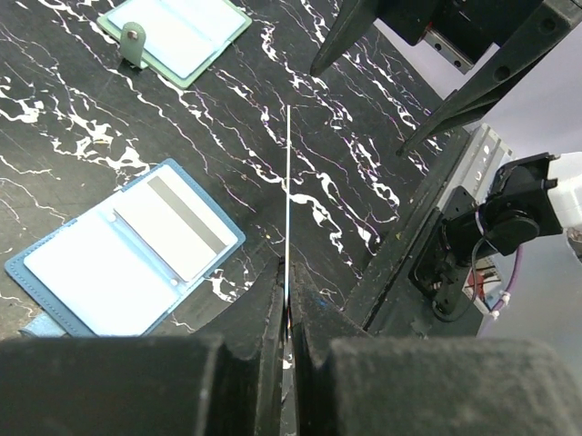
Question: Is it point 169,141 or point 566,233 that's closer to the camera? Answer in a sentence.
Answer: Point 169,141 is nearer the lens.

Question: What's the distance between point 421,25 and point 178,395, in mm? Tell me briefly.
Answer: Best guess: 318 millimeters.

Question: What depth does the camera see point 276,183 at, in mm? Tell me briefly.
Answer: About 417 millimeters.

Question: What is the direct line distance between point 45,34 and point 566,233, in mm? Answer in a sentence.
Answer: That's roughly 812 millimeters.

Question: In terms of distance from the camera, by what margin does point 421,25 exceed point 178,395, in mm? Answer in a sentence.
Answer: The gap is 257 millimeters.

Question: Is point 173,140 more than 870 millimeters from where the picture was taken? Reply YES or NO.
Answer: NO

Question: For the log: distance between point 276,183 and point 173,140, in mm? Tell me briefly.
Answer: 112 millimeters or so.

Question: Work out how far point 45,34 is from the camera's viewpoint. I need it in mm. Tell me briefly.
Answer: Somewhere near 355 millimeters.

